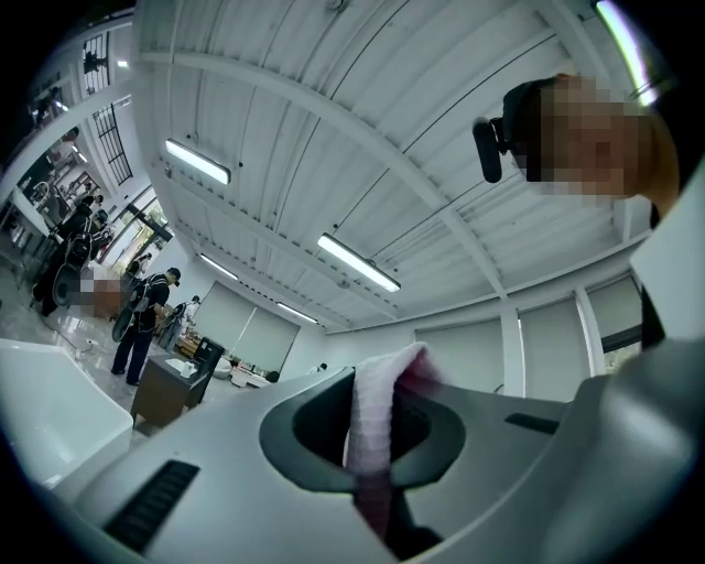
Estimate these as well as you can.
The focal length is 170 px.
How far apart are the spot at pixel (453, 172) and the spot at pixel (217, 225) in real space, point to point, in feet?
approx. 13.2 feet

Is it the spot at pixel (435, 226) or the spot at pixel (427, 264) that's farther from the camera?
the spot at pixel (427, 264)

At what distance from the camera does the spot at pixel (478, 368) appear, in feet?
approx. 6.1 feet

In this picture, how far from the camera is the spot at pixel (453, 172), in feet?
approx. 3.8 feet

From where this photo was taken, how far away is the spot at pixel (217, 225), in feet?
approx. 9.1 feet

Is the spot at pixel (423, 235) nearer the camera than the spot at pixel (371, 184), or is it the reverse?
the spot at pixel (371, 184)

